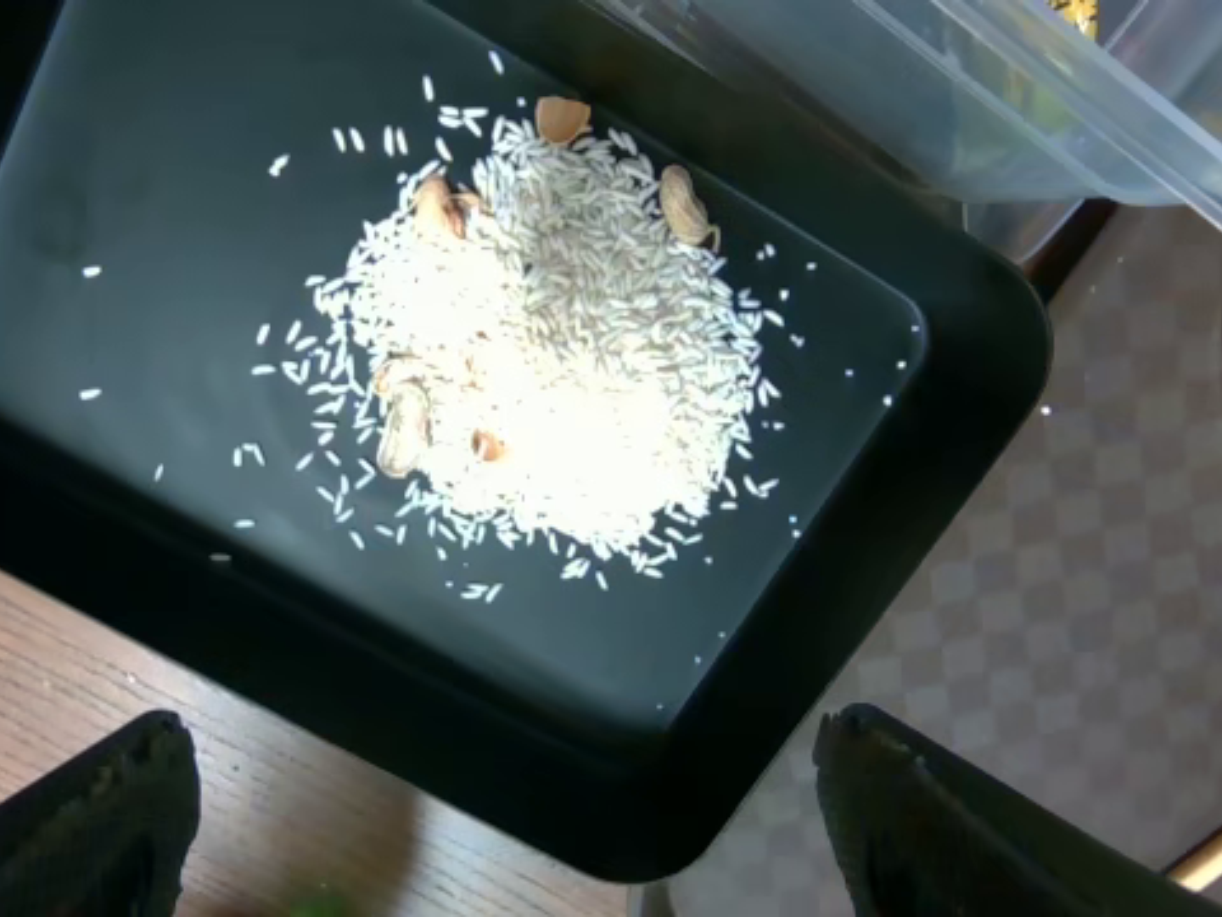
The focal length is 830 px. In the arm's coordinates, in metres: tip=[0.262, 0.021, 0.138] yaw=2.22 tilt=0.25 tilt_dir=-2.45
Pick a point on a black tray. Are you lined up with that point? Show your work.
Black tray: at (586, 709)
Going straight down, the gripper lands at: (502, 477)
Offset right in the image ≈ 0.027 m
Offset up in the image ≈ -0.074 m
Image right, in the arm's axes = (cos(yaw), sin(yaw)) = (cos(2.22), sin(2.22)) = (-0.605, 0.797)
Image up, in the arm's axes = (-sin(yaw), cos(yaw)) = (-0.797, -0.605)
Move = offset right × image right + offset up × image up = 0.027 × (-0.605, 0.797) + (-0.074) × (-0.797, -0.605) = (0.043, 0.066) m
Goal = tip + move = (0.262, 0.021) + (0.043, 0.066) = (0.305, 0.087) m
Distance to move = √(0.043² + 0.066²) = 0.079 m
Lined up (within 0.02 m)? 0.079 ≥ 0.02, so no
